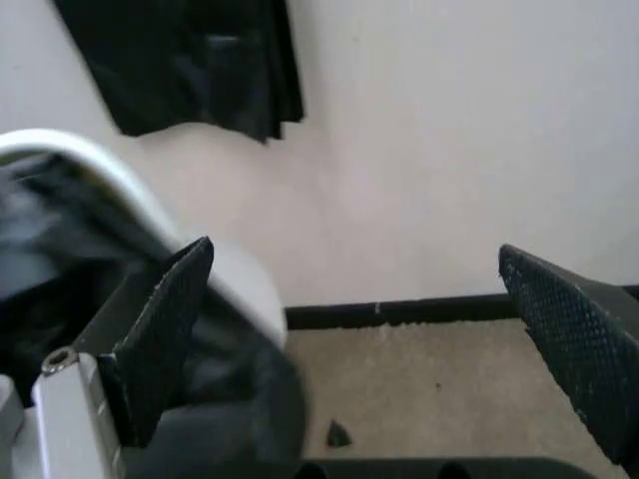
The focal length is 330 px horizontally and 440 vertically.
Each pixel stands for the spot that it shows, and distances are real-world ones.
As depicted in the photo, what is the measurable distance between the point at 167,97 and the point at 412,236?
1.384ft

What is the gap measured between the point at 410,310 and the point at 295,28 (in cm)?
45.8

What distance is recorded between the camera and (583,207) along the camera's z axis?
505 millimetres

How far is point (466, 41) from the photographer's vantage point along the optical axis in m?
0.402

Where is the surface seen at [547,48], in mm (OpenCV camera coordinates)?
(286, -178, 395)

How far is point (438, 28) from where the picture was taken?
0.397m

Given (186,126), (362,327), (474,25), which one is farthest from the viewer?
(362,327)

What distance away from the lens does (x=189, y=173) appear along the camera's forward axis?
547 millimetres

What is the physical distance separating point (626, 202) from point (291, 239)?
21.14 inches

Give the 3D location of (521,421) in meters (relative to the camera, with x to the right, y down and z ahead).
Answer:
(0.344, 0.226, 0.536)

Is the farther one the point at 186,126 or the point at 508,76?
the point at 186,126

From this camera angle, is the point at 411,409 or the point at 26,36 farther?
the point at 411,409

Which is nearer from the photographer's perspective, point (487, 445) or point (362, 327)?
point (487, 445)

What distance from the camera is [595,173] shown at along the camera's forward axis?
0.473 metres

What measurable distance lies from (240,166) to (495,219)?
42.7 cm

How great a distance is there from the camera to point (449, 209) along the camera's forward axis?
0.534 metres

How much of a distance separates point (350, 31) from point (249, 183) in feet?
0.799

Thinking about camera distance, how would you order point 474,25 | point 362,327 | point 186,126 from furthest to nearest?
point 362,327 > point 186,126 > point 474,25

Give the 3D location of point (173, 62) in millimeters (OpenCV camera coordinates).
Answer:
(-183, -173, 415)

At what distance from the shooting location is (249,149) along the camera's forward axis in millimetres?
513

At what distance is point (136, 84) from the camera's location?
1.449 feet

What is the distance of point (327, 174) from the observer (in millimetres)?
523

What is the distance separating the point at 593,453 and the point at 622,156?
13.23 inches
